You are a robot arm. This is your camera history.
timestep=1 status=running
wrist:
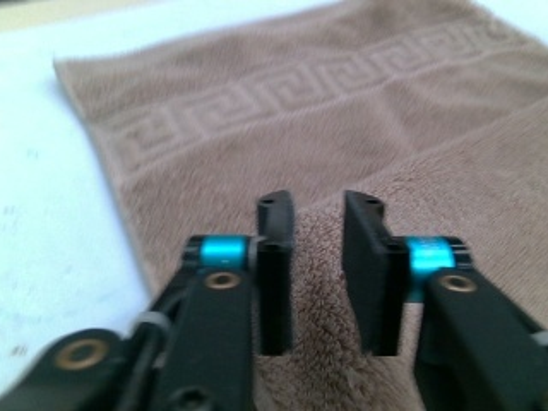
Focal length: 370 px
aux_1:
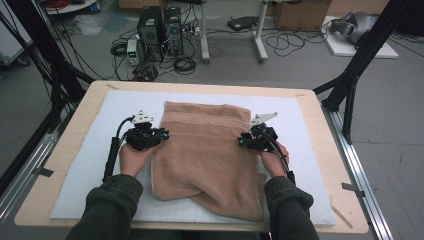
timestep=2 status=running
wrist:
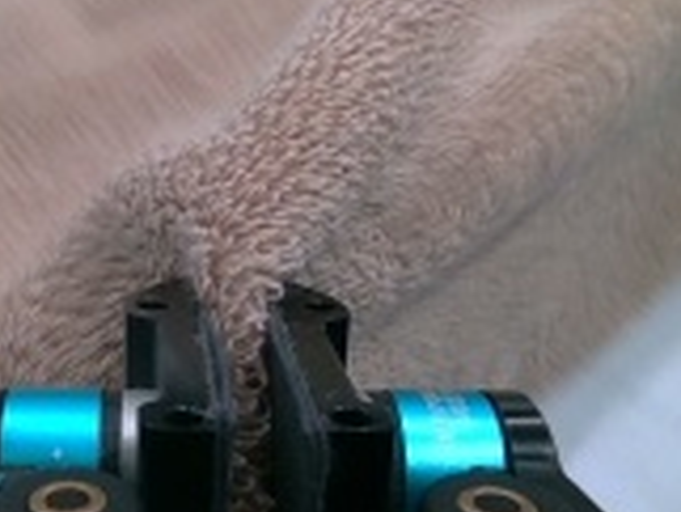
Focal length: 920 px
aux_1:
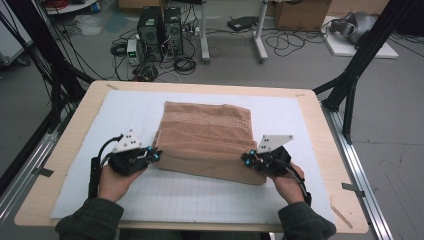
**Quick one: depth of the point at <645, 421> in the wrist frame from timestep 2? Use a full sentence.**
In camera coordinates, the point at <645, 421> in the wrist frame from timestep 2 has a depth of 0.226 m.

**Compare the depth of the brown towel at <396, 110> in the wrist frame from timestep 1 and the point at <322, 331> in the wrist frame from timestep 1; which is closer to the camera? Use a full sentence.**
Depth-wise, of the brown towel at <396, 110> in the wrist frame from timestep 1 and the point at <322, 331> in the wrist frame from timestep 1, the nearer is the point at <322, 331> in the wrist frame from timestep 1.

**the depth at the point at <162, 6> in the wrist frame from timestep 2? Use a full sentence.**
From the look of it, the point at <162, 6> in the wrist frame from timestep 2 is 0.306 m from the camera.

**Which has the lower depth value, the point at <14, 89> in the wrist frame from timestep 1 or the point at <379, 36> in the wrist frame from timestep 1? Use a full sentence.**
Comparing the point at <14, 89> in the wrist frame from timestep 1 and the point at <379, 36> in the wrist frame from timestep 1, the smaller distance from the camera belongs to the point at <14, 89> in the wrist frame from timestep 1.

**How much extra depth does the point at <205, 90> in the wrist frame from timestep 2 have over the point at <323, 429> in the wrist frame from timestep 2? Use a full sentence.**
Along the viewing axis, the point at <205, 90> in the wrist frame from timestep 2 lies beyond the point at <323, 429> in the wrist frame from timestep 2 by 0.200 m.

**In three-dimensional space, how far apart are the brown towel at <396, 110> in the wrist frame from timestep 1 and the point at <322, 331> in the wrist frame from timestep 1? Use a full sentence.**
distance from the brown towel at <396, 110> in the wrist frame from timestep 1 to the point at <322, 331> in the wrist frame from timestep 1 is roughly 0.159 m

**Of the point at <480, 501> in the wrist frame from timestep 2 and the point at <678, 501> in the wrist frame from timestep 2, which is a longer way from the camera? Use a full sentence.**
Seen from the camera, of the point at <480, 501> in the wrist frame from timestep 2 and the point at <678, 501> in the wrist frame from timestep 2 the further one is the point at <678, 501> in the wrist frame from timestep 2.

